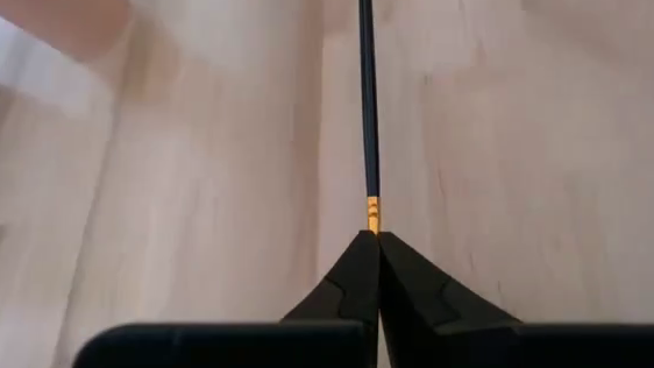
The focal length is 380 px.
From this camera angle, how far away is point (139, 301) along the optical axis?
0.567ft

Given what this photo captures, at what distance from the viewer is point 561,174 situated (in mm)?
125

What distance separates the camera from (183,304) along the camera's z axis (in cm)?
16.4

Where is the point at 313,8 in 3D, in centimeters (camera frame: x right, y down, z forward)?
(-0.7, -9.0, 19.3)

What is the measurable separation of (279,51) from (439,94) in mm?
86

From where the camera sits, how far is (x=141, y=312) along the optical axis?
170mm

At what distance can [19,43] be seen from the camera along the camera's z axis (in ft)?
0.968

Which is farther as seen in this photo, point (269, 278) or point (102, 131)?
point (102, 131)

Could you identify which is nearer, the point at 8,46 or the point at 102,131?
the point at 102,131

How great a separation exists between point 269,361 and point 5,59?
1.210 feet

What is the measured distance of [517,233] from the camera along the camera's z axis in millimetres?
124

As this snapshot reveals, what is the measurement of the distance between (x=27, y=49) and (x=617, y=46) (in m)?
0.367

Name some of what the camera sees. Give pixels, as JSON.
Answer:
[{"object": "brush", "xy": [368, 101]}]

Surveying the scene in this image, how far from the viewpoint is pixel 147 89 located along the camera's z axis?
22.1 cm

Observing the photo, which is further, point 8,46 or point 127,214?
point 8,46

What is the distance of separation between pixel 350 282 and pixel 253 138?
0.121 metres

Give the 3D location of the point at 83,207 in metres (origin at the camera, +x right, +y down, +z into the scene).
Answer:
(-0.131, 0.013, 0.207)

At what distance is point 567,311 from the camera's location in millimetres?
111
